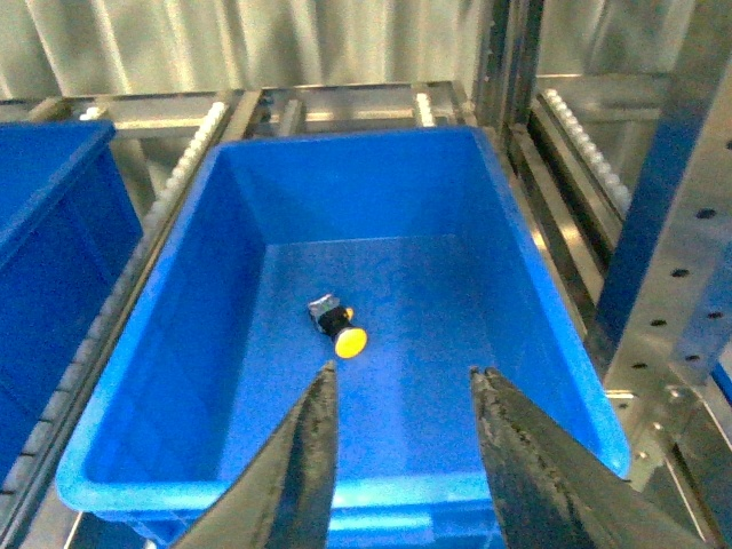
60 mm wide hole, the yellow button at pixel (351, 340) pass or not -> yes
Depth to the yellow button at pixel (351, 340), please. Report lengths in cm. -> roughly 52.3 cm
